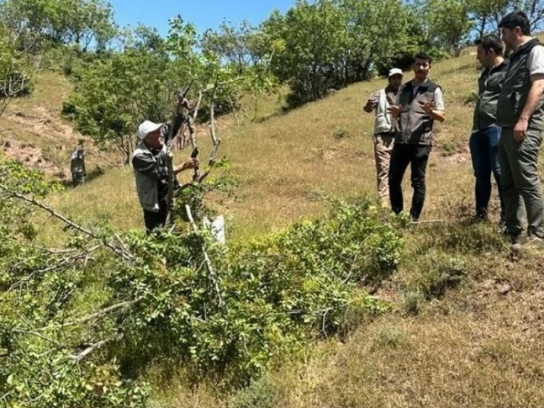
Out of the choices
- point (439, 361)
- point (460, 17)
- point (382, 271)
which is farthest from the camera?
point (460, 17)

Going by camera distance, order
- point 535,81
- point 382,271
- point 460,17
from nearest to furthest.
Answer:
1. point 535,81
2. point 382,271
3. point 460,17

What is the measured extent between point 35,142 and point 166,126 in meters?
26.8

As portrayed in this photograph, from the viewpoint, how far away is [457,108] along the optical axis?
18.4 meters

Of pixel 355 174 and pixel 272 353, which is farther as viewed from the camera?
pixel 355 174

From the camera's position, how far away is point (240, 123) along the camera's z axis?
103 ft

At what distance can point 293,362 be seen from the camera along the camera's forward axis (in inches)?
163

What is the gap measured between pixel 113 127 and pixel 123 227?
54.4ft

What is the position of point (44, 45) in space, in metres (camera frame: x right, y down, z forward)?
(-9.38, -6.56, 22.49)

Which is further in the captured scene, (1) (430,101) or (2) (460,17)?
(2) (460,17)

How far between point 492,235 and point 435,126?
39.6ft

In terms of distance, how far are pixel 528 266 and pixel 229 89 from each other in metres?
3.64

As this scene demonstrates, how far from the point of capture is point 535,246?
4.74m

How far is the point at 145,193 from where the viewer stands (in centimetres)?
578

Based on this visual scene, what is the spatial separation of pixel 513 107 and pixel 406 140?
1.67 metres

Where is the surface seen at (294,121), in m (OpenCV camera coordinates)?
(0.91, -3.26, 20.87)

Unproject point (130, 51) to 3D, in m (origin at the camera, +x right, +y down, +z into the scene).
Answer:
(-6.14, -6.67, 23.53)

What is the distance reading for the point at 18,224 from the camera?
685 centimetres

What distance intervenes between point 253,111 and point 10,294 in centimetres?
3332

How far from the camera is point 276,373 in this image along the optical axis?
4.05 metres

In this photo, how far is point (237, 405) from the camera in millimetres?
3686

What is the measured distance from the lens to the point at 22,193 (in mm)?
5766

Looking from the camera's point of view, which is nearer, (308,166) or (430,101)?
(430,101)
